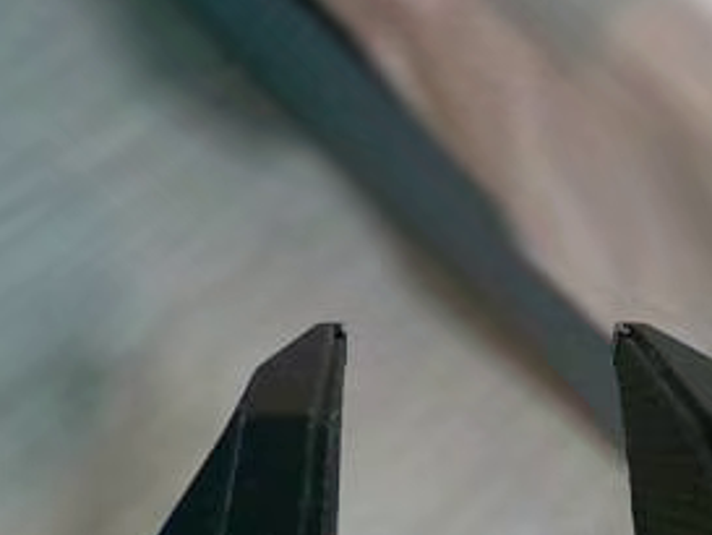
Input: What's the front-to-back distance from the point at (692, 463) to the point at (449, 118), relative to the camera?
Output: 41.1 centimetres
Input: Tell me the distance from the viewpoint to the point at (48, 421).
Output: 81.5 centimetres
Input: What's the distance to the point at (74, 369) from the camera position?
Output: 82.2 centimetres
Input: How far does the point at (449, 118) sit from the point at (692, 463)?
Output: 42.0 centimetres
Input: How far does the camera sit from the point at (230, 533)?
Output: 7.7 centimetres
